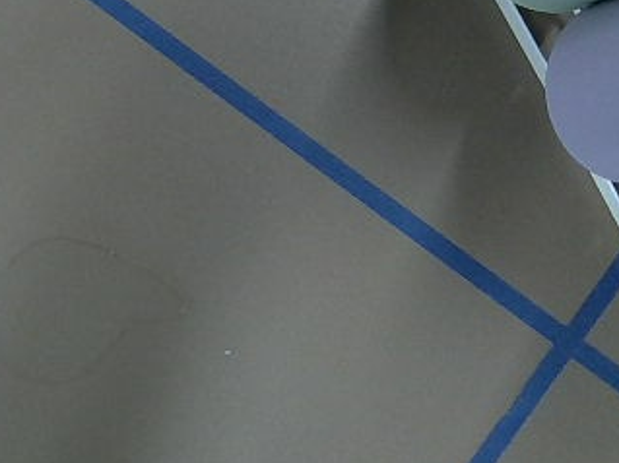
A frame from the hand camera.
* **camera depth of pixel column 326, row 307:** 17 inches.
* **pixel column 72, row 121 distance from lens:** 16 inches.
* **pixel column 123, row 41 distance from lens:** 16 inches.
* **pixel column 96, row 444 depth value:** 16 inches.
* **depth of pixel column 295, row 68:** 16 inches.
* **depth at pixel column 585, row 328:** 17 inches.
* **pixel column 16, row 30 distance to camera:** 16 inches.
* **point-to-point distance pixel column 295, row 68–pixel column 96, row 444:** 8 inches.
